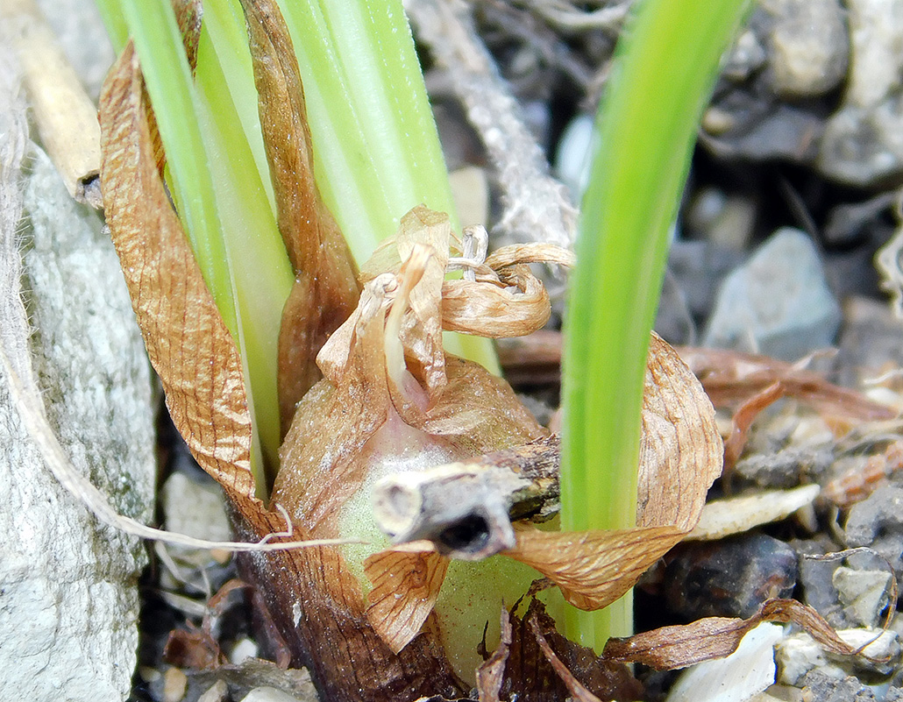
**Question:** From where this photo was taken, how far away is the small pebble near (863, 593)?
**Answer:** ~8.8 cm

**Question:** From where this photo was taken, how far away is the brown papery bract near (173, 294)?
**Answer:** ~7.6 cm

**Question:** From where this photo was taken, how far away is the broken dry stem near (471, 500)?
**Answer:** ~6.6 cm

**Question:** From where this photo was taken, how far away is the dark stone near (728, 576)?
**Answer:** ~9.0 cm

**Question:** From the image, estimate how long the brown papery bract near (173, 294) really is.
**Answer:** ~2.9 cm

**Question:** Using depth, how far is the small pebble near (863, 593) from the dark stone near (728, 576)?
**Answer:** ~0.9 cm

